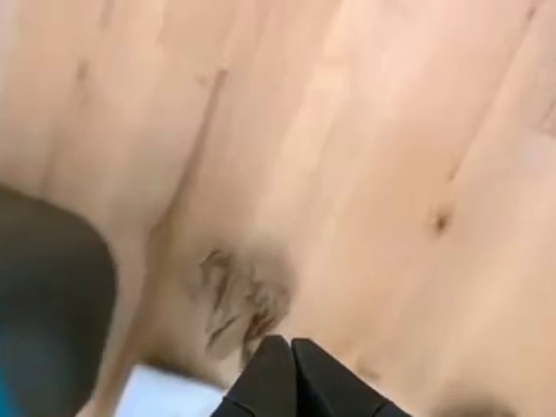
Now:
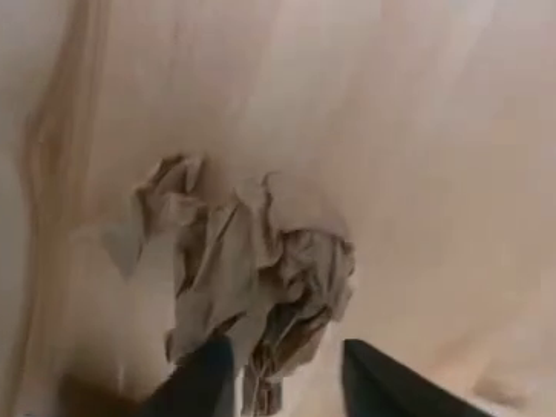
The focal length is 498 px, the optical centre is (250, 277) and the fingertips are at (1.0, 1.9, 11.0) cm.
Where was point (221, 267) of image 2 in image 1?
[231, 298]
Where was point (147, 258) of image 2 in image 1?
[201, 294]
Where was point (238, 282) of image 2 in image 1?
[237, 303]
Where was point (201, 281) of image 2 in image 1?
[222, 304]
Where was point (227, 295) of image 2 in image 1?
[235, 306]
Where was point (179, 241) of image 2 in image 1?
[216, 286]
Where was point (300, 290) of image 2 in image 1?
[263, 307]
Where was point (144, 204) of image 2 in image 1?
[203, 270]
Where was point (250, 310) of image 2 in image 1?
[241, 315]
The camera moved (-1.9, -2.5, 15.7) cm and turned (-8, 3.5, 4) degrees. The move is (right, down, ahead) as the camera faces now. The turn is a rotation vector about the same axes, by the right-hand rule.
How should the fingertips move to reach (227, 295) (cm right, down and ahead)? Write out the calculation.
Match in image 1: (235, 306)
Lens distortion: small
Corrected for the turn = (235, 306) rotated by (8, -3.5, -4) degrees = (204, 238)
Parallax in y = 238 - 295 = -57 px
Pixels from centre = 238 - 277 = -39 px
Depth = (focal length · move down - pixels from centre · move ahead) / parallax = (498 · (-2.5) - (-39) · 15.7) / (-57) = (-1245 - (-612.3)) / (-57) = -632.7 / (-57) = 11.1 cm
Right of the camera = (x - centre x) · depth / focal length = (227 - 250) · 11.1 / 498 = -0.5 cm
Down from the camera = (y - centre y) · depth / focal length = (295 - 277) · 11.1 / 498 = 0.4 cm
Offset = (right, down, depth) - fingertips = (-0.5, 0.4, 11.1) - (1.0, 1.9, 11.0) = (-1.5, -1.5, 0.1) cm
Between the fingers? maybe
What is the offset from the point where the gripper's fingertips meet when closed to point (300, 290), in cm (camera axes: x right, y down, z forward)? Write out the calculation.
Match in image 1: (263, 307)
Lens distortion: small
Corrected for the turn = (263, 307) rotated by (8, -3.5, -4) degrees = (232, 237)
Parallax in x = 232 - 300 = -68 px
Pixels from centre = 232 - 250 = -18 px
Depth = (focal length · move right - pixels from centre · move ahead) / parallax = (498 · (-1.9) - (-18) · 15.7) / (-68) = (-946.2 - (-282.6)) / (-68) = -663.6 / (-68) = 9.8 cm
Right of the camera = (x - centre x) · depth / focal length = (300 - 250) · 9.8 / 498 = 1.0 cm
Down from the camera = (y - centre y) · depth / focal length = (290 - 277) · 9.8 / 498 = 0.3 cm
Offset = (right, down, depth) - fingertips = (1.0, 0.3, 9.8) - (1.0, 1.9, 11.0) = (0.0, -1.6, -1.2) cm
Between the fingers? no
